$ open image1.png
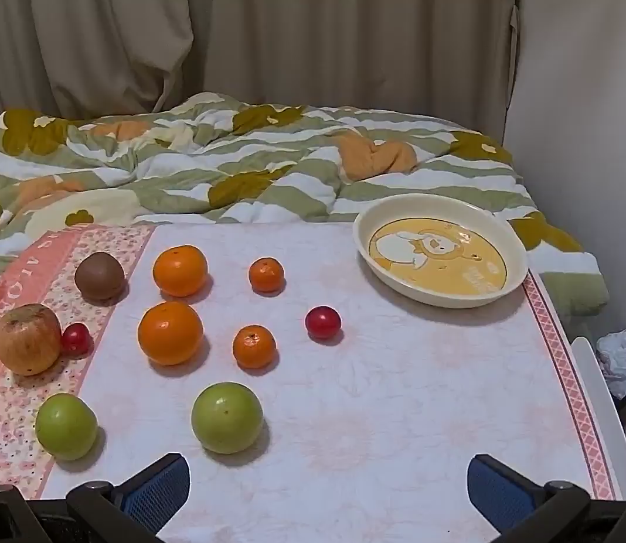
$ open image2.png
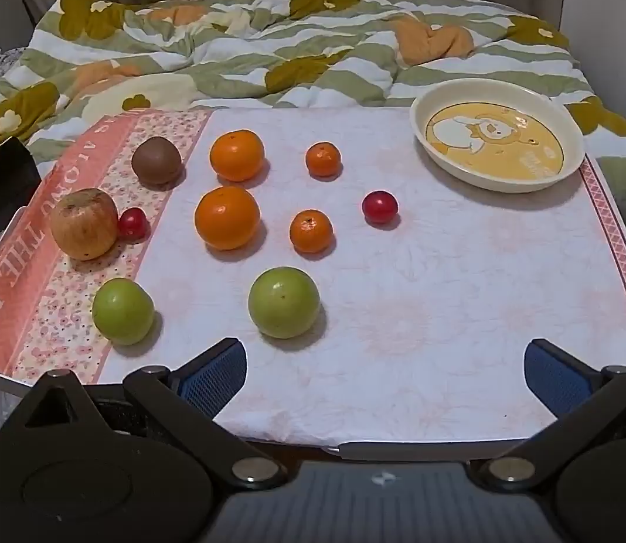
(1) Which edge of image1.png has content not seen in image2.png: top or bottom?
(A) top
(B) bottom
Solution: A
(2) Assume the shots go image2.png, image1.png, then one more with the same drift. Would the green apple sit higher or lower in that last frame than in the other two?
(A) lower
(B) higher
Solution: A
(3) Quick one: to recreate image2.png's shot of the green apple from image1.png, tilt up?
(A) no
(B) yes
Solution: A
